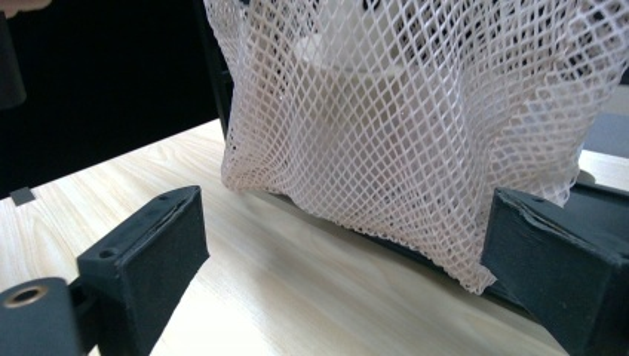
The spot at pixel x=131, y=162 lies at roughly 48.4 centimeters from the camera.
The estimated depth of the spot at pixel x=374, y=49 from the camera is 14.9 centimeters.
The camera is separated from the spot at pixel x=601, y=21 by 12.6 centimeters.
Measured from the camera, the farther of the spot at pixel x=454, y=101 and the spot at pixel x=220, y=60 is the spot at pixel x=220, y=60.
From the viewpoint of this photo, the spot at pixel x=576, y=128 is 14.6 centimeters away.
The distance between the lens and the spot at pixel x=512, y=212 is 7.9 centimeters.
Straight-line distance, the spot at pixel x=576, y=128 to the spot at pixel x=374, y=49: 9.9 centimeters.
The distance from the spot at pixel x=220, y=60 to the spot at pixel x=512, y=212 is 31.3 centimeters.
